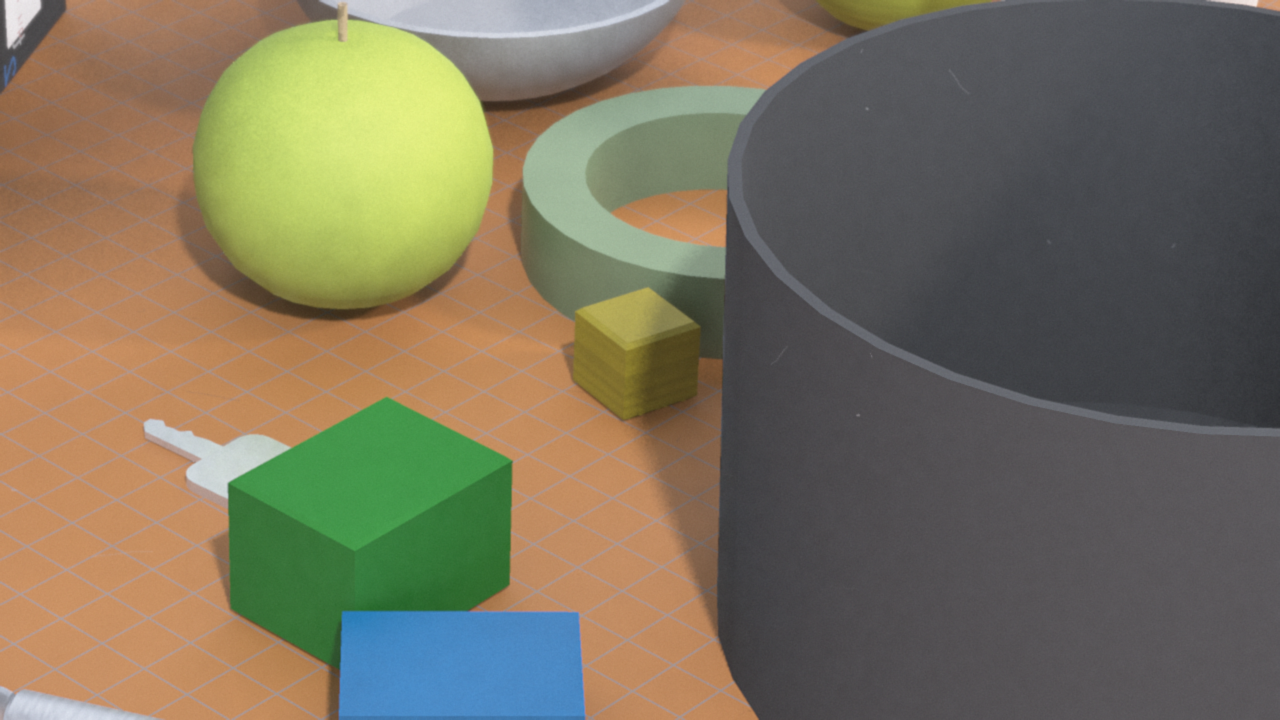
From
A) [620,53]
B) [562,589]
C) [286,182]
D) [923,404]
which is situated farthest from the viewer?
[620,53]

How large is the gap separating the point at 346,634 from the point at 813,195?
6.11 inches

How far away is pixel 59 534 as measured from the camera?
35.73 inches

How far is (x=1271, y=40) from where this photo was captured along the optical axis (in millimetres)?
913

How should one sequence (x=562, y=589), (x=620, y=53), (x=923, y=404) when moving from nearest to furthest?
(x=923, y=404), (x=562, y=589), (x=620, y=53)

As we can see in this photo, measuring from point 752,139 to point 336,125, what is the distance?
0.481ft

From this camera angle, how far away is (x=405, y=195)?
3.162ft

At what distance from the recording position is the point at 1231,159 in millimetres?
931

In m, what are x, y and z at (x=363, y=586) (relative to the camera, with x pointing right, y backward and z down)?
(-0.061, -0.849, 0.050)

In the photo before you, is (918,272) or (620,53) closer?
(918,272)

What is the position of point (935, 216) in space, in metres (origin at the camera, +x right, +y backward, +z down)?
(0.072, -0.930, -0.035)

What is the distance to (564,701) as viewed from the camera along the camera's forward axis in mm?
822

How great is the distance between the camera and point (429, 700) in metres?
0.82

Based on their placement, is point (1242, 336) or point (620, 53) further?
point (620, 53)

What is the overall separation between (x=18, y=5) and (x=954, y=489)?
432 millimetres

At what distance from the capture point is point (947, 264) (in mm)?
939

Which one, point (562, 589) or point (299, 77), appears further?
point (299, 77)

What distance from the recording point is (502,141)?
1.09 m

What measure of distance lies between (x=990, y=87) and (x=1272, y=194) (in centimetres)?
7.5

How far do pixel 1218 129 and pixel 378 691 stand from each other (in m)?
0.26

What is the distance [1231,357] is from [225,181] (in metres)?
0.26

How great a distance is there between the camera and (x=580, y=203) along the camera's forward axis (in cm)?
100.8

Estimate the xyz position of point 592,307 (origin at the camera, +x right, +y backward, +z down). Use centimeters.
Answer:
(-1.2, -96.3, -1.3)
